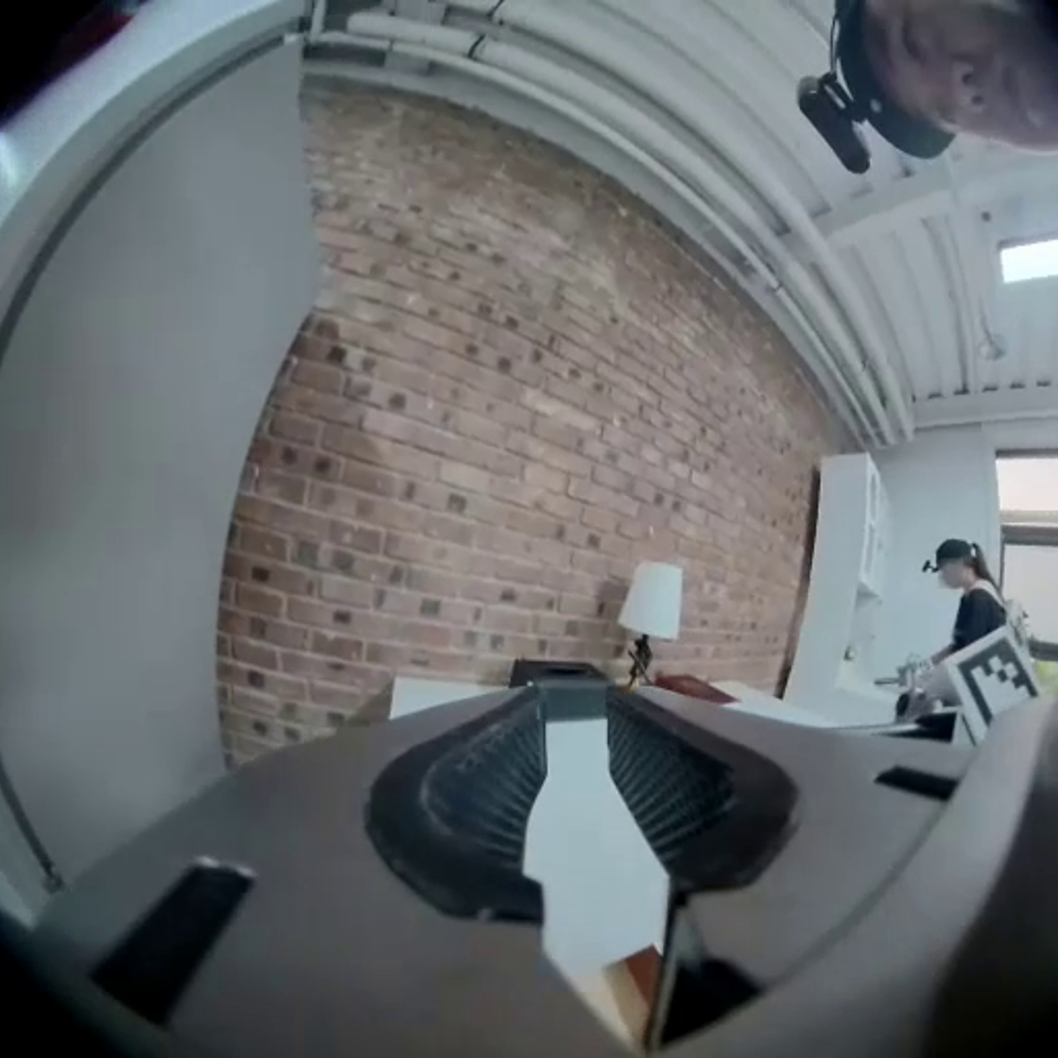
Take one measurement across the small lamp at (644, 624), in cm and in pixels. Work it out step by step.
True size ≈ 14.2 cm
Edge pixels: (620, 624), (678, 624)
Apparent size = 678 - 620 = 58 px
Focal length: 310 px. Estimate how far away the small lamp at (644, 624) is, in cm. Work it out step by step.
Distance from the camera = focal length × true size / apparent size = 310 × 14.2 / 58 = 75.9 cm
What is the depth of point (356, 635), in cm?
56.2
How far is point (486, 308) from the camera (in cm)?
65.9
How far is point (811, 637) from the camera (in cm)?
130.7
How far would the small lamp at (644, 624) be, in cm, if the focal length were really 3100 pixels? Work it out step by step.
Distance from the camera = focal length × true size / apparent size = 3100 × 14.2 / 58 = 759.0 cm
